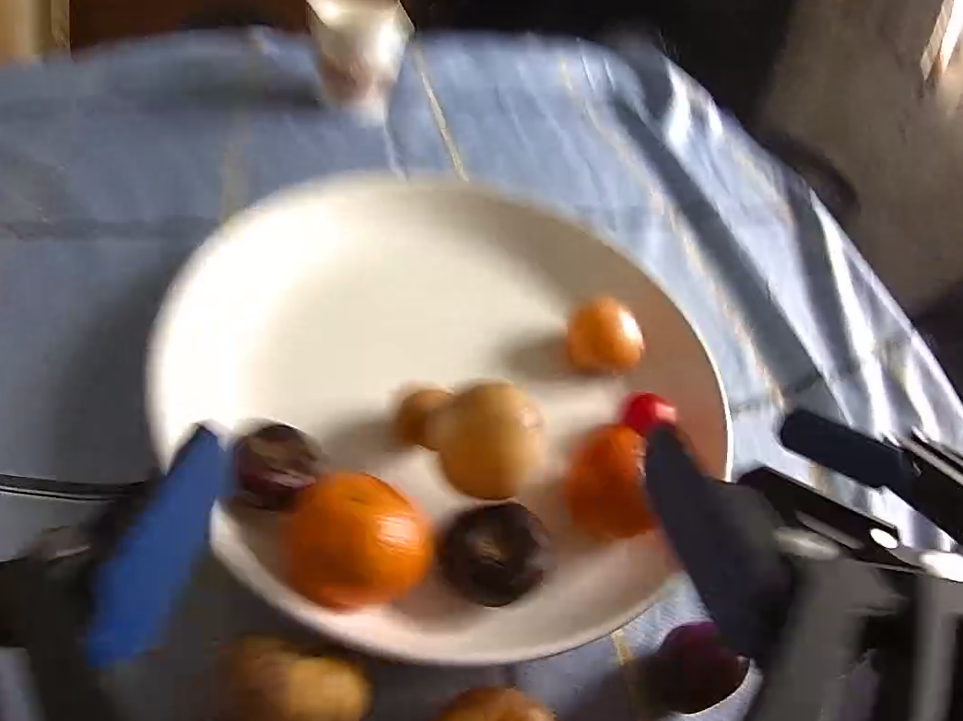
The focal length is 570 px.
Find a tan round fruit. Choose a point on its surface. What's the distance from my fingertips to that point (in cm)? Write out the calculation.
Where the fingertips would meet: pixel (430, 426), depth ≈ 13.1 cm
Tan round fruit: pixel (491, 441), depth ≈ 20.1 cm
Forward = object depth - fingertip depth = 20.1 - 13.1 = 7.0 cm
Right of the fingertips ≈ 2.2 cm
Down from the fingertips ≈ 2.5 cm
Distance = sqrt(forward^2 + right^2 + down^2) = sqrt(7.0^2 + 2.2^2 + 2.5^2) = 7.8 cm
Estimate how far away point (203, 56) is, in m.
0.467
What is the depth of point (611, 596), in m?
0.179
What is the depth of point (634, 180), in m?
0.436
